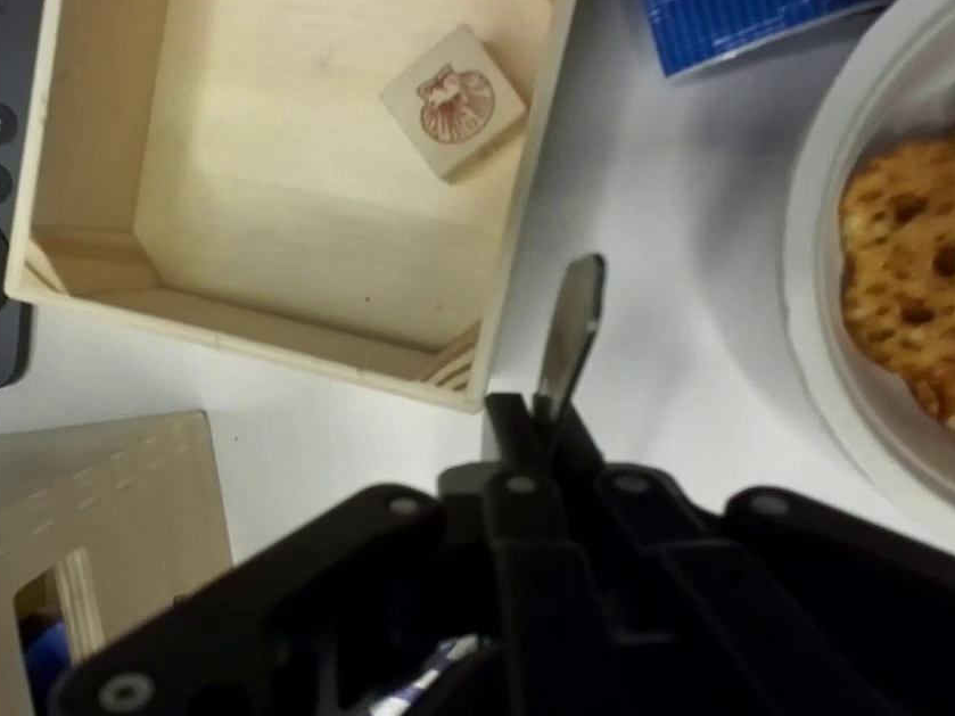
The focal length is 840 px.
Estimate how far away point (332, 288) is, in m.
0.268
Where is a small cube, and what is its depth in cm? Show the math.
Position in the image: (453, 103)
Opposite edges: (420, 58), (489, 148)
Apparent size = √((489 − 420)² + (148 − 58)²) = 113 px
True size ≈ 3.0 cm
Distance = focal length × true size ÷ apparent size = 840 × 3.0 ÷ 113 = 22.3 cm
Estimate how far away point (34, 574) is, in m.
0.183
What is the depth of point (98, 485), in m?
0.211
